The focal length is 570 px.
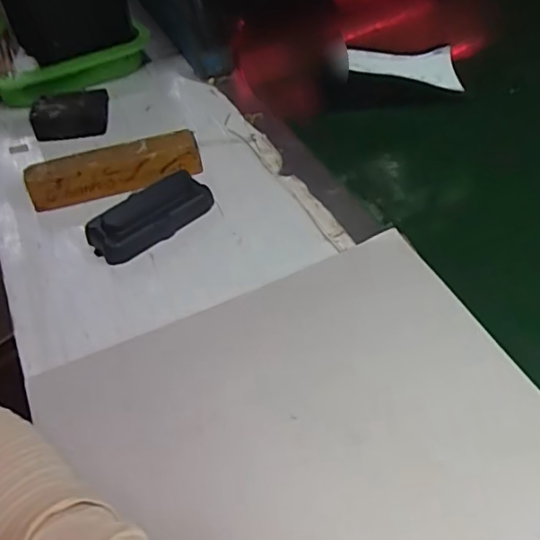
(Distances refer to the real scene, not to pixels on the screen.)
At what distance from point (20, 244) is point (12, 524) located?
0.28 meters

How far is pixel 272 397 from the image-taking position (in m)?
0.38

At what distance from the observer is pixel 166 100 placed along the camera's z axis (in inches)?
24.92

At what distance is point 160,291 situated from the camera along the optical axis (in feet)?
1.48

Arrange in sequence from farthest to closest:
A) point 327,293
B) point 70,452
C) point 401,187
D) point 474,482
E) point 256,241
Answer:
1. point 401,187
2. point 256,241
3. point 327,293
4. point 70,452
5. point 474,482

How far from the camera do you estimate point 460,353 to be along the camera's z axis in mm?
368

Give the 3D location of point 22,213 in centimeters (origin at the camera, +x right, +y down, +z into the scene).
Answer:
(-22.8, -5.3, 53.0)

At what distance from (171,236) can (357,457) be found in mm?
246

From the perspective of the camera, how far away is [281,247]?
1.584 feet

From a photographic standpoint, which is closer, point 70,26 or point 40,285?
point 40,285

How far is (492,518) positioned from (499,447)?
41 mm

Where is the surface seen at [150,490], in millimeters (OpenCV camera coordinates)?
(-73, 134, 350)

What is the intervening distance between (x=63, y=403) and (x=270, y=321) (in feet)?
0.51

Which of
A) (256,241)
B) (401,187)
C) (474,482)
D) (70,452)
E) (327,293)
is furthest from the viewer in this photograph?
(401,187)

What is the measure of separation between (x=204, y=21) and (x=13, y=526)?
61.6 centimetres

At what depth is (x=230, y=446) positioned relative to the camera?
14.30 inches

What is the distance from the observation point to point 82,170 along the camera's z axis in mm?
513

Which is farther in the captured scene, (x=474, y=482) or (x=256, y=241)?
(x=256, y=241)

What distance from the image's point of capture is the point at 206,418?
376 mm

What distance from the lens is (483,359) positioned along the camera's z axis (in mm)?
364

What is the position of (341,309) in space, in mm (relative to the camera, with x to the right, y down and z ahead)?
(52, 29, 419)

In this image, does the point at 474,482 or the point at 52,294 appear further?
the point at 52,294

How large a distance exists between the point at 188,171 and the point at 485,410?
33.6cm
